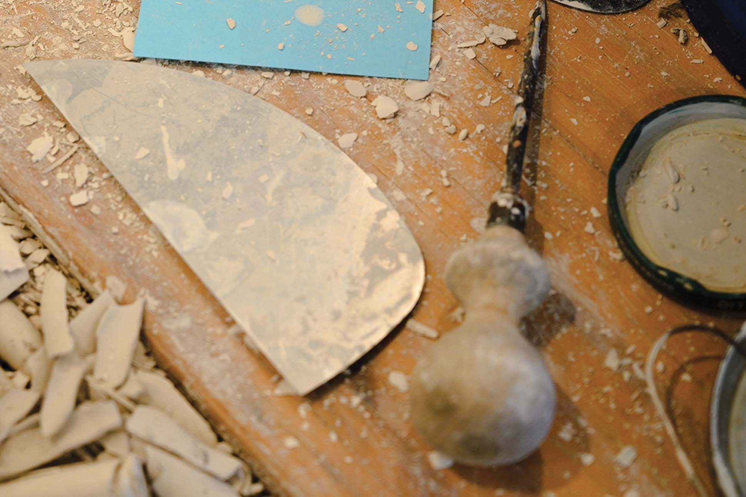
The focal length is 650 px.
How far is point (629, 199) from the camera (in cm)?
17.5
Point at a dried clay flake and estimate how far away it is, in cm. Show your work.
Position in the image: (180, 442)
Edges: (132, 414), (235, 472)
Apparent size = sqrt((235 - 132)^2 + (472 - 414)^2) = 118 px
Actual size ≈ 2.9 cm
Distance = focal length * actual size / apparent size = 650 * 2.9 / 118 = 16.0 cm
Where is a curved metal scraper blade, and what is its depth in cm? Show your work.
Position in the image: (249, 209)
Edges: (58, 60), (389, 329)
Apparent size = sqrt((389 - 58)^2 + (329 - 60)^2) = 427 px
Actual size ≈ 11.4 cm
Distance = focal length * actual size / apparent size = 650 * 11.4 / 427 = 17.4 cm
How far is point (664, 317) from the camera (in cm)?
16.7
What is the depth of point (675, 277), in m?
0.16
